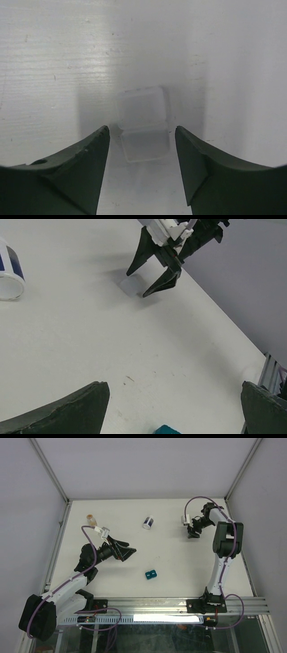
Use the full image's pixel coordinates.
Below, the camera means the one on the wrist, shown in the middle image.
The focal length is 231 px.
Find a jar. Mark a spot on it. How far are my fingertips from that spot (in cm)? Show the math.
Where the fingertips would meet: pixel (173, 386), depth: about 14.9 cm
Jar: pixel (1, 269), depth: about 29.6 cm
Forward = object depth - fingertip depth = 29.6 - 14.9 = 14.7 cm
Right of the fingertips: about -22.3 cm
Down from the fingertips: about -13.5 cm
Distance = sqrt(forward^2 + right^2 + down^2) = sqrt(14.7^2 + (-22.3)^2 + (-13.5)^2) = 29.9 cm
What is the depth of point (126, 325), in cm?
44.9
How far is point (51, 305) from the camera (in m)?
0.371
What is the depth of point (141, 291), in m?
0.544
